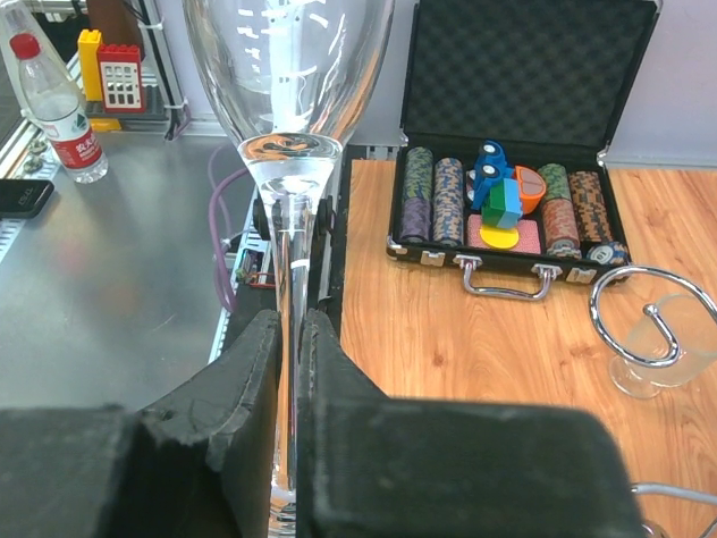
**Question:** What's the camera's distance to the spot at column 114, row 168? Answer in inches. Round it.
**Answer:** 30 inches.

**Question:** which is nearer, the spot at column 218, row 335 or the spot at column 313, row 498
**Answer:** The spot at column 313, row 498.

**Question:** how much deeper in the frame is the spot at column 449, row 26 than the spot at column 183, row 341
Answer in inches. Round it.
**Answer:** 4 inches.

